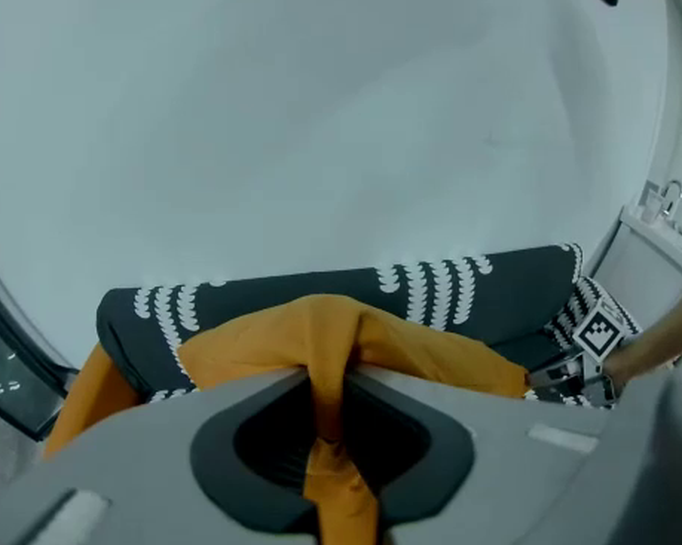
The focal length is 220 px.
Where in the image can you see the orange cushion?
(442, 354)

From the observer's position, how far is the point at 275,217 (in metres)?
0.422

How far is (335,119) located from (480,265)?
19.64 inches

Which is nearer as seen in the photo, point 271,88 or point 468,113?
point 271,88

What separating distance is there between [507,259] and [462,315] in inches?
8.44

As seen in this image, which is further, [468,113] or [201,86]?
[468,113]

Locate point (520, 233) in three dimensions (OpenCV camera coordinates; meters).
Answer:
(0.514, -0.105, 0.541)

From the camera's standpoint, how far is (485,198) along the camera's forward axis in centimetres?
46.2

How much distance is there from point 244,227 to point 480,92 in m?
0.545

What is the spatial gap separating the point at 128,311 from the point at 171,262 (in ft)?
0.619

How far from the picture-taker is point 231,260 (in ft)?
1.500

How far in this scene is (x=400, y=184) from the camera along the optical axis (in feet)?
1.378

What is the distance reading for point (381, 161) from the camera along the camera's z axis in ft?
1.273

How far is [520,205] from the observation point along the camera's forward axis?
0.487 metres

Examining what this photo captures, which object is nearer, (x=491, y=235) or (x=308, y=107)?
(x=308, y=107)

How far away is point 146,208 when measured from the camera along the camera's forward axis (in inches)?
14.18

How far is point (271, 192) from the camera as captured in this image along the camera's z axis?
1.288 ft

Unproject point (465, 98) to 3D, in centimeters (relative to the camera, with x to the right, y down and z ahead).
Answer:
(24.1, -32.8, 33.0)
